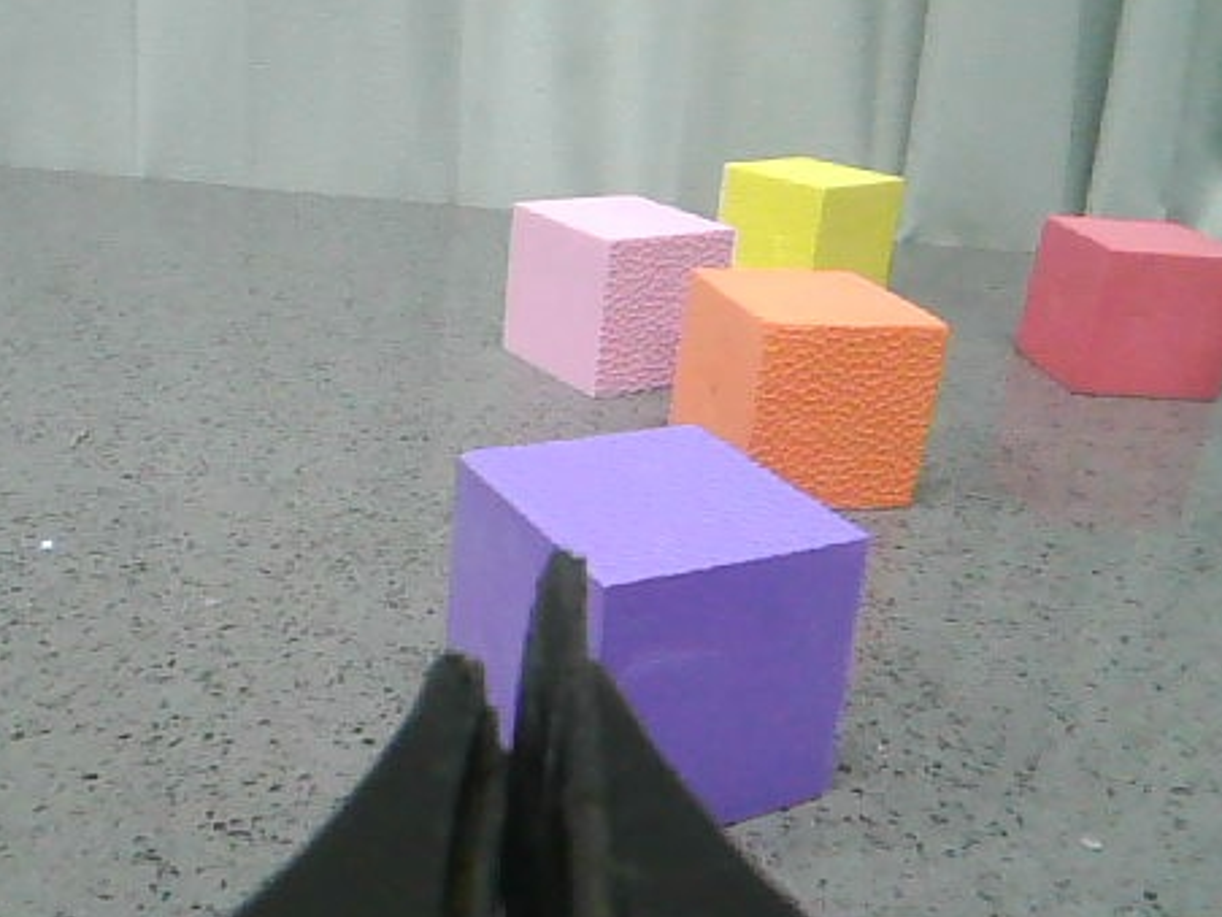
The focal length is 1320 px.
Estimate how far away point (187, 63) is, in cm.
74.9
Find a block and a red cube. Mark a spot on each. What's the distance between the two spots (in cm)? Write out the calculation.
Block: pixel (598, 266), depth ~ 47.1 cm
Red cube: pixel (1134, 309), depth ~ 52.5 cm
Offset in the image plane ~ 21.4 cm
Depth offset = 52.5 - 47.1 = 5.4 cm
Total distance = sqrt(offset in the image plane**2 + depth offset**2) = sqrt(21.4**2 + 5.4**2) = 22.1 cm
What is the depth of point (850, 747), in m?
0.289
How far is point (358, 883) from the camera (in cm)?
7.9
